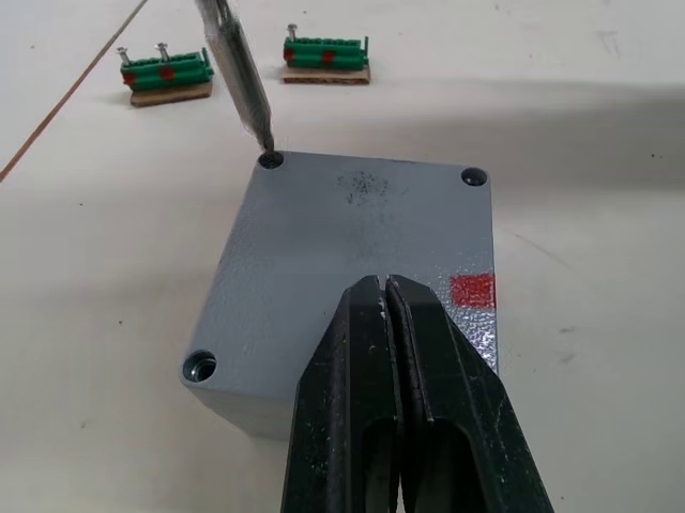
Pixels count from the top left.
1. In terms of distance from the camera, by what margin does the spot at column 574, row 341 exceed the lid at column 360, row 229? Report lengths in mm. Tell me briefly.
33 mm behind.
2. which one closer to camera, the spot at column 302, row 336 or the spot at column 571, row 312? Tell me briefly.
Closer: the spot at column 302, row 336
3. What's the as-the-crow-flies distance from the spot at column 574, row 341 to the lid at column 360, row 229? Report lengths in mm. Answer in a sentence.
I'd say 92 mm.
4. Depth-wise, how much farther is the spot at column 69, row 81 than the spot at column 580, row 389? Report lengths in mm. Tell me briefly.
103 mm.
